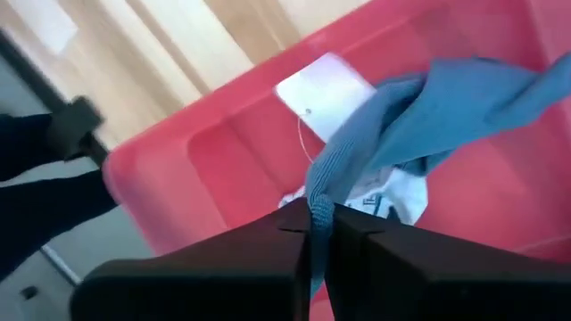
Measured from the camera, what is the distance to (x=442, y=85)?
0.15 metres

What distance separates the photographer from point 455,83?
0.491 feet

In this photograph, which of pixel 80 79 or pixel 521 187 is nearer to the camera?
pixel 521 187

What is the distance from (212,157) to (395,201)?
0.435 ft

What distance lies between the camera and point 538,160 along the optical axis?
0.548 ft

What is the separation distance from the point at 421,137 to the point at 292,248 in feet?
0.42

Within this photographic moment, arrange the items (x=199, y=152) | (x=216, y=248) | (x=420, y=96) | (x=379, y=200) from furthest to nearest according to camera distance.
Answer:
(x=199, y=152) → (x=379, y=200) → (x=420, y=96) → (x=216, y=248)

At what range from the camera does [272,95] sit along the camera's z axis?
0.20 metres

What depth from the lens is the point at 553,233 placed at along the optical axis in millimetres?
177

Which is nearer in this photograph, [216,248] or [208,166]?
[216,248]

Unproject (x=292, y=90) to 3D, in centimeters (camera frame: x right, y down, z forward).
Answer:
(0.3, -4.4, 17.8)

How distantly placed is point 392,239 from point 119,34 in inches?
9.32

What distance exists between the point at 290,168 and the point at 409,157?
8.0cm

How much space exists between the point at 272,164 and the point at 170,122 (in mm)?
86

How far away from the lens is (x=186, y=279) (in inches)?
1.31

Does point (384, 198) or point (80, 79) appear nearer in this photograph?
point (384, 198)

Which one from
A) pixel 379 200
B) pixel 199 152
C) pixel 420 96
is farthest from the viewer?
pixel 199 152

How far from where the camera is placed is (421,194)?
18.2cm

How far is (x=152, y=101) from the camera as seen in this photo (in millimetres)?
219

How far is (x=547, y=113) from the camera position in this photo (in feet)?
0.53

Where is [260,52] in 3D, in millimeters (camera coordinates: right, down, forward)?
(-18, -73, 192)

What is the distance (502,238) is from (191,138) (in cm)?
22.4

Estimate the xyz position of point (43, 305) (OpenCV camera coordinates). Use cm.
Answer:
(-143.3, 84.0, 168.3)
